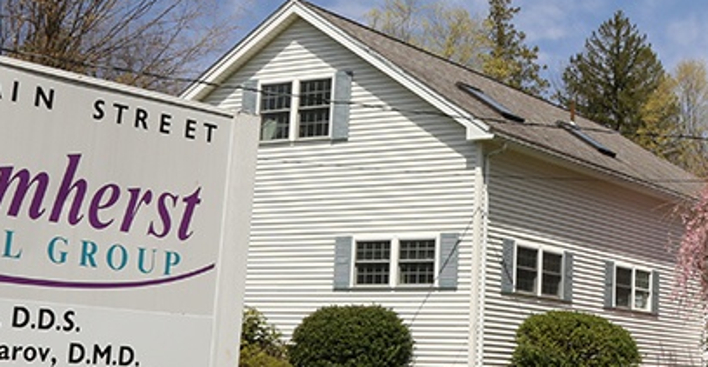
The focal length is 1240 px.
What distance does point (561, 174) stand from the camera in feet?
77.4

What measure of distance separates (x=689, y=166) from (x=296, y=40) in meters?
30.2

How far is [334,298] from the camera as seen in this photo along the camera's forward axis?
22647 millimetres

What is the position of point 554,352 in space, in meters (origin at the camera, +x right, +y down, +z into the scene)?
(3.42, 2.89, 21.06)

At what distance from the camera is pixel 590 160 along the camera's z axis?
79.6ft

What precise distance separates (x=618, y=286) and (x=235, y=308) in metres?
19.8

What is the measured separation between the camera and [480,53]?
159ft

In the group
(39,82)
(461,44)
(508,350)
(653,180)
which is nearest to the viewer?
(39,82)

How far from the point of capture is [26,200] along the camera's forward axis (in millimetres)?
5754

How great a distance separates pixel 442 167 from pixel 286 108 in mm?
3789

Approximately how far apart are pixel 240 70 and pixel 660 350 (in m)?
10.6

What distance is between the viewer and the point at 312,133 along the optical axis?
2370cm

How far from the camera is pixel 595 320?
2195 centimetres

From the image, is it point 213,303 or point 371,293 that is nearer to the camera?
point 213,303

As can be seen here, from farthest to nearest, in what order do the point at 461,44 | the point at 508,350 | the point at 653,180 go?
the point at 461,44 > the point at 653,180 > the point at 508,350

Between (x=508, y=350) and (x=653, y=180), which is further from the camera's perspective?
(x=653, y=180)

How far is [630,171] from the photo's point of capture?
2600cm

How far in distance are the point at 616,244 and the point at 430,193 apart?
5.25 metres

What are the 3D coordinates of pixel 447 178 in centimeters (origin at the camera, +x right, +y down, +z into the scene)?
(166, -9, 2184)

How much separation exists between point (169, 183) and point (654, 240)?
2180 centimetres

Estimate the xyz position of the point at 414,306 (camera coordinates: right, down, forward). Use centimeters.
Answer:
(107, 216, 2176)

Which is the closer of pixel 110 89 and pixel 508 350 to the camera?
pixel 110 89

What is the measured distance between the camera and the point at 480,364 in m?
21.0
